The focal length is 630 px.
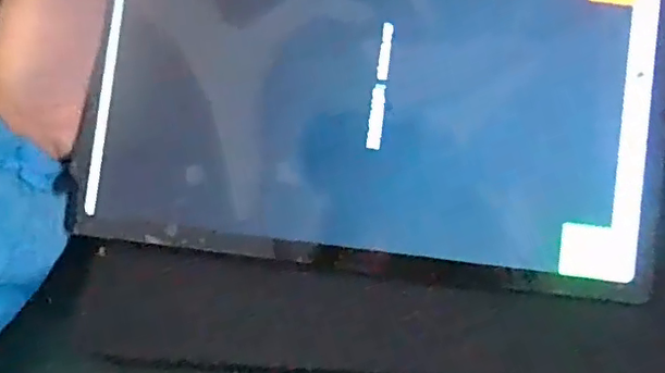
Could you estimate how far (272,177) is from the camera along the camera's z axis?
261 mm

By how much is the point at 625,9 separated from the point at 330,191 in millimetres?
146

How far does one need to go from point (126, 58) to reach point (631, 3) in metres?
0.212

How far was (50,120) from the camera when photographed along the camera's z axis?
247mm

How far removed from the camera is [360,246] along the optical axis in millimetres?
262

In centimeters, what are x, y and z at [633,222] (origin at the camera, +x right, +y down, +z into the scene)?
(12.4, 1.4, 26.3)

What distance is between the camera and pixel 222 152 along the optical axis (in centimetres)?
25.9

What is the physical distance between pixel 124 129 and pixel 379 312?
0.424 feet

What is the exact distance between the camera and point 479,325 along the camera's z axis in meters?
0.266

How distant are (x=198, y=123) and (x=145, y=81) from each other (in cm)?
2.8

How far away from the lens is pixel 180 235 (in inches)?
10.22

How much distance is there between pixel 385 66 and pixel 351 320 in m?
0.105

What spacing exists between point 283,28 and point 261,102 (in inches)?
1.29

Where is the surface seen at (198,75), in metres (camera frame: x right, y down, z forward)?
(-0.056, -0.047, 0.259)

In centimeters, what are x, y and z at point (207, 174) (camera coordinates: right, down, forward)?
(-5.2, -0.6, 26.0)

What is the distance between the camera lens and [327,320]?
264 millimetres

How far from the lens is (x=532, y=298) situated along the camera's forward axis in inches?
10.40

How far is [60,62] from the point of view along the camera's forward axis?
0.800 ft
